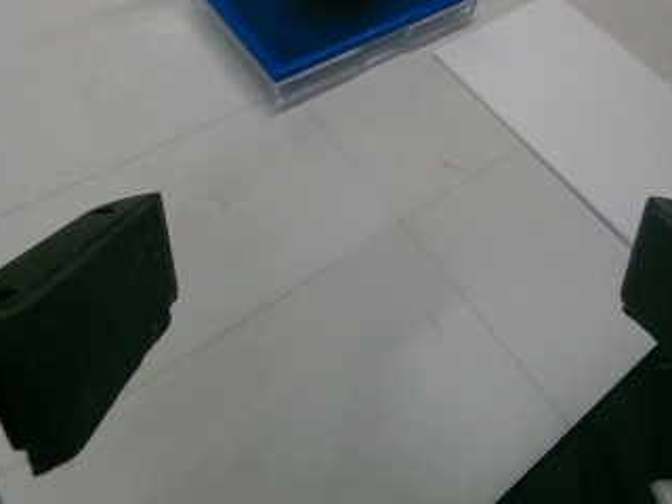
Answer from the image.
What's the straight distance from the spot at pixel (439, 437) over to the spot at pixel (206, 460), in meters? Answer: 0.083 m
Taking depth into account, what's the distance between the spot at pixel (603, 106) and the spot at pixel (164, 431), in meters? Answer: 0.264 m
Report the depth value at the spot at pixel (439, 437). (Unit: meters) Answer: 0.165 m
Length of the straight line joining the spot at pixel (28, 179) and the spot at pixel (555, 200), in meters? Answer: 0.237 m
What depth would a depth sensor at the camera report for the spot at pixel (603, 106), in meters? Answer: 0.241 m
